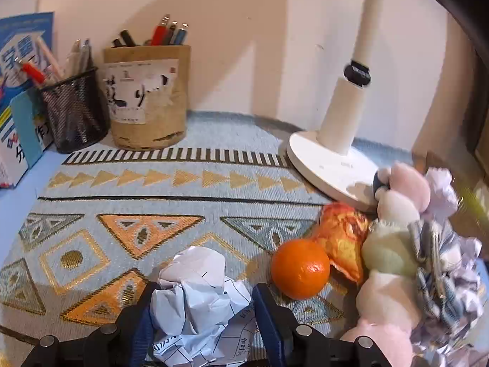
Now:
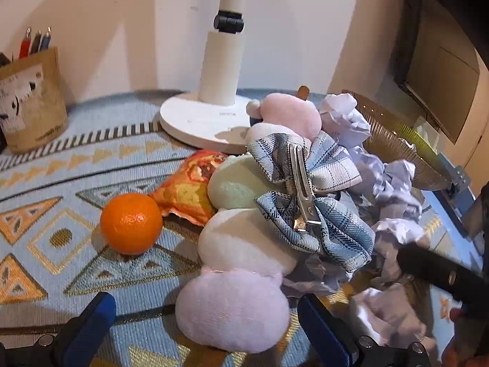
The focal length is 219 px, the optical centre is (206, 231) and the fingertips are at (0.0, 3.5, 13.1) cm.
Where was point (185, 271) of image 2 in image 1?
[334, 319]
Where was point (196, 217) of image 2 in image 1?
[350, 272]
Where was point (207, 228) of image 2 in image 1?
[372, 287]
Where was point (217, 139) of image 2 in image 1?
[348, 193]
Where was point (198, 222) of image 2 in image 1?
[351, 277]
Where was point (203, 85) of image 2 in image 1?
[325, 130]
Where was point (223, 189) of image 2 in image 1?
[382, 254]
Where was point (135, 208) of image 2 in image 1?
[316, 258]
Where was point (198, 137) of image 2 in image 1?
[332, 187]
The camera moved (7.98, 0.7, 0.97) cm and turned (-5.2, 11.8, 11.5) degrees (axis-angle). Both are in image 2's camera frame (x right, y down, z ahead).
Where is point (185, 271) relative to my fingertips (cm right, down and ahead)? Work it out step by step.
Same point in image 1: (334, 319)
Lens distortion: too large to triangulate
Estimated depth ≈ 12.8 cm
Right of the camera = (x − centre x) × depth ÷ focal length = (185 − 206) × 12.8 ÷ 219 = -1.2 cm
Down from the camera = (y − centre y) × depth ÷ focal length = (271 − 231) × 12.8 ÷ 219 = 2.3 cm
From the fingertips = (right, down, depth) − fingertips = (-1.2, 2.3, 12.8) − (0.0, 3.5, 13.1) = (-1.2, -1.2, -0.3) cm
Is that point where the fingertips would close? maybe
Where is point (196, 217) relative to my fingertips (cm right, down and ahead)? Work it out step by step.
Same point in image 1: (350, 272)
Lens distortion: too large to triangulate
Estimated depth ≈ 13.4 cm
Right of the camera = (x − centre x) × depth ÷ focal length = (196 − 206) × 13.4 ÷ 219 = -0.6 cm
Down from the camera = (y − centre y) × depth ÷ focal length = (217 − 231) × 13.4 ÷ 219 = -0.9 cm
From the fingertips = (right, down, depth) − fingertips = (-0.6, -0.9, 13.4) − (0.0, 3.5, 13.1) = (-0.6, -4.4, 0.3) cm
Is that point where the fingertips would close? no
